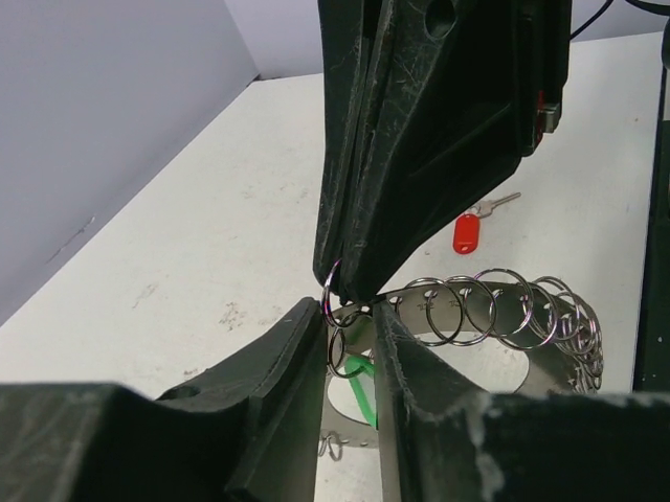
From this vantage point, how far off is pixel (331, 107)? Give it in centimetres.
Approximately 13.5 centimetres.
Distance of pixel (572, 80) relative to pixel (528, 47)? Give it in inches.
Approximately 19.3 inches.
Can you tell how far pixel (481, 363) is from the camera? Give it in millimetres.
Approximately 325 millimetres.
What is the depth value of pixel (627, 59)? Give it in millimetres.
Approximately 524 millimetres.
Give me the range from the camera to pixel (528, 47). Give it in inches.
Approximately 5.1 inches.
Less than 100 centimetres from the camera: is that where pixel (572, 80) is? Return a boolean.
True
